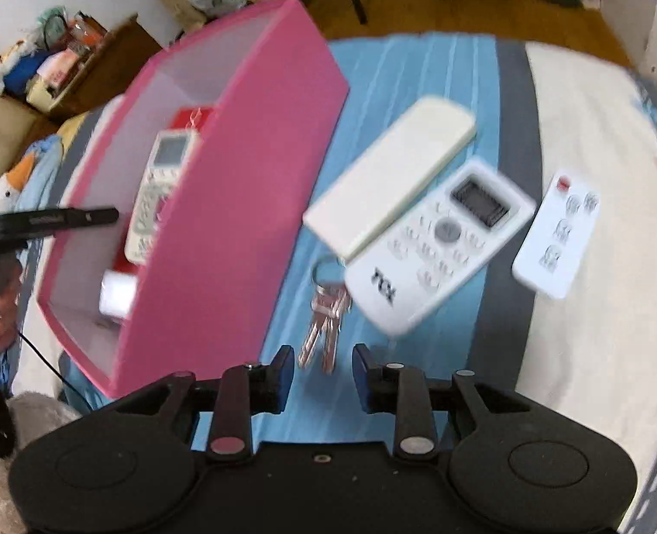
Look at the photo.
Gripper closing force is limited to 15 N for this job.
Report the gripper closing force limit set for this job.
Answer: The gripper closing force limit is 15 N.
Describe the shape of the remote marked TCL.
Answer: It is a long rectangle with rounded corners.
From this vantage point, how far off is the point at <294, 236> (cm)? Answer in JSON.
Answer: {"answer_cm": 23.0}
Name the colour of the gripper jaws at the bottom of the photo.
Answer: The gripper jaws are black.
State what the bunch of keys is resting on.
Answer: On the striped cloth
